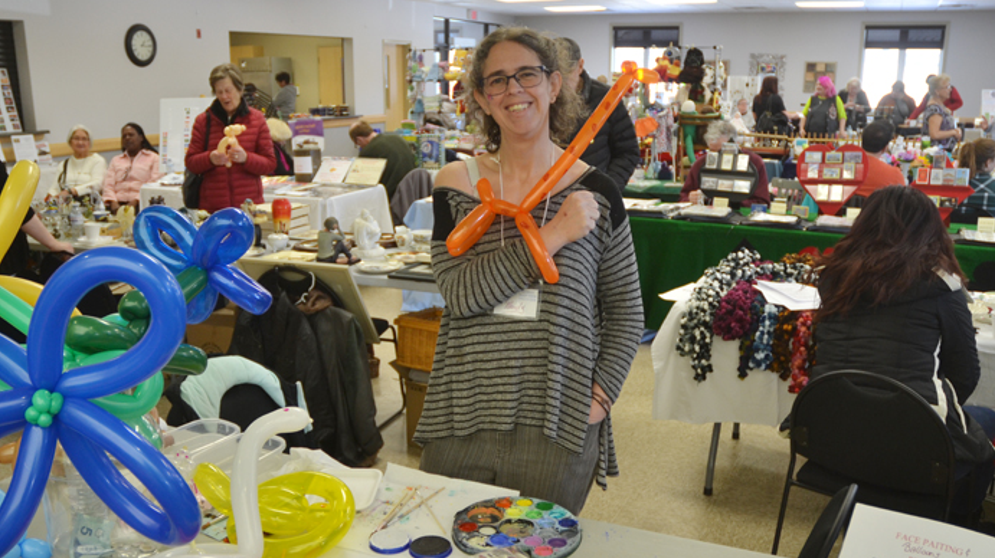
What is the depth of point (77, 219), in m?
4.36
